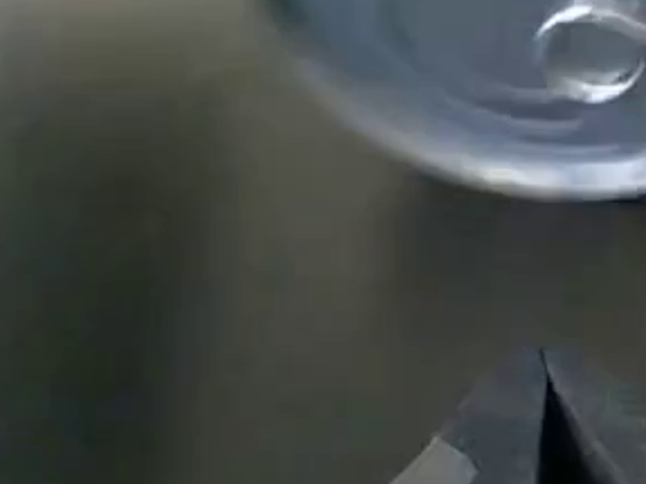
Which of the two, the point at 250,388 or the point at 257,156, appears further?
the point at 257,156

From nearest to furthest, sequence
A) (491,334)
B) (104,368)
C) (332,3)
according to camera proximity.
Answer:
(332,3)
(491,334)
(104,368)

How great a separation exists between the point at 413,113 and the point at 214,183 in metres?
0.060

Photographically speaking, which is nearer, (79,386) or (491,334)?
(491,334)

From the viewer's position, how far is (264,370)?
159 millimetres

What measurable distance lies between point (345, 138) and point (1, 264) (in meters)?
0.086

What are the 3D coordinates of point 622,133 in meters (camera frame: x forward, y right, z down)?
(0.125, 0.054, -0.020)

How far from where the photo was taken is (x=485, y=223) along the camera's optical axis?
0.511 ft

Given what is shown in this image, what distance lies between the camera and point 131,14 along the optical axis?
0.208 meters

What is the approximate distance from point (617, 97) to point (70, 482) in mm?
132

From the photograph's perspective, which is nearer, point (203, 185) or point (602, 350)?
point (602, 350)

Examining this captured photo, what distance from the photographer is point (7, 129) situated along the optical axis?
0.668 feet

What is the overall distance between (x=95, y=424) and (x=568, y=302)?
4.03 inches

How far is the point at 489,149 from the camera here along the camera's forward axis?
0.141 meters

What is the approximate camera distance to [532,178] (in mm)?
144

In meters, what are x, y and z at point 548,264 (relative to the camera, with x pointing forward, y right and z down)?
(0.146, 0.046, 0.005)

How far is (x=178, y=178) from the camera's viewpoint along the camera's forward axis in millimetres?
185

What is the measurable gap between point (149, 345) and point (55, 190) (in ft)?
0.165

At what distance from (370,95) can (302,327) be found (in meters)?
0.052

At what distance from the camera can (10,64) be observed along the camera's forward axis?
0.696ft

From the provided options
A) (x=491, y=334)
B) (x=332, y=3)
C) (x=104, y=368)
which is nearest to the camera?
(x=332, y=3)

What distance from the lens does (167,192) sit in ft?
0.604

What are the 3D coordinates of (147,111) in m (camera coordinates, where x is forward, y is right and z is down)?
(0.194, -0.042, -0.032)
